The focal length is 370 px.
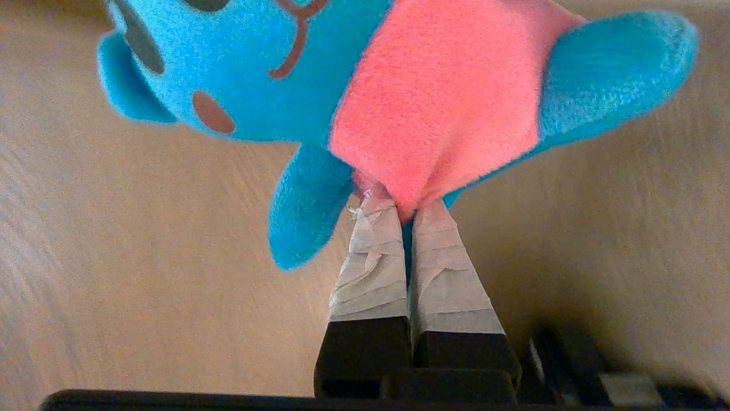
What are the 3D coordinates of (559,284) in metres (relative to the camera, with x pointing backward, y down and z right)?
(-0.640, 0.130, 0.337)

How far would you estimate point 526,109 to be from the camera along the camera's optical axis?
109 mm

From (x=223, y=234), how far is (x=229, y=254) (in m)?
0.036

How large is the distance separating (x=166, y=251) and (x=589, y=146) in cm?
71.0

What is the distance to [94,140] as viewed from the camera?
57.3cm

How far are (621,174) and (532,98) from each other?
0.609 meters

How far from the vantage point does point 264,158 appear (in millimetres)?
582

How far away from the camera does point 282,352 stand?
67.1cm

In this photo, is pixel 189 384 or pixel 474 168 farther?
pixel 189 384

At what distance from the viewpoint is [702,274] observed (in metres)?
0.635

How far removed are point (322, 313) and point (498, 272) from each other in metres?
0.311

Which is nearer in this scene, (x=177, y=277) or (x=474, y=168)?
(x=474, y=168)

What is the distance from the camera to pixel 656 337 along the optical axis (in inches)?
26.18

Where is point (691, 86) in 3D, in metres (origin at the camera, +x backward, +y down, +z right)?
(-0.561, -0.187, 0.499)

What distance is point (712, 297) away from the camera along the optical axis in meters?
0.646

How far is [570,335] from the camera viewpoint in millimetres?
627

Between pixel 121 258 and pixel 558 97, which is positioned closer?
pixel 558 97

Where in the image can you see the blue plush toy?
[365, 97]
